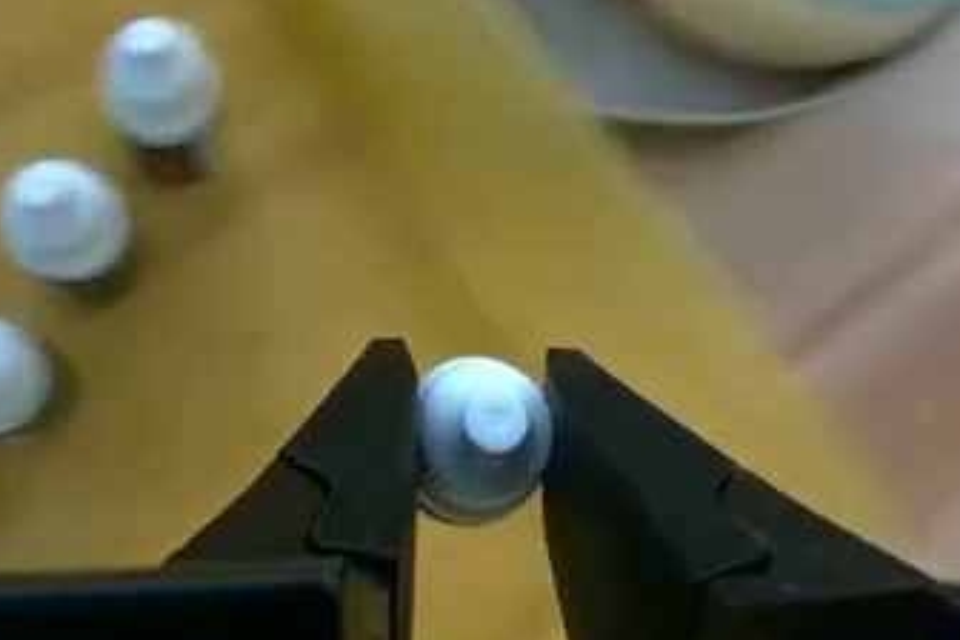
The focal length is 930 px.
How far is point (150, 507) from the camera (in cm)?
16.9
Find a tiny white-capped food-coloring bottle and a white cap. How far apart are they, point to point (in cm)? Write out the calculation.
Tiny white-capped food-coloring bottle: at (484, 412), depth ≈ 8.9 cm
White cap: at (161, 72), depth ≈ 14.3 cm
Difference in the image plane ≈ 6.2 cm
Depth difference = 14.3 − 8.9 = 5.4 cm
Distance = √(difference in the image plane² + depth difference²) = √(6.2² + 5.4²) = 8.2 cm
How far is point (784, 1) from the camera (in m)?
0.184
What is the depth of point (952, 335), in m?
0.202
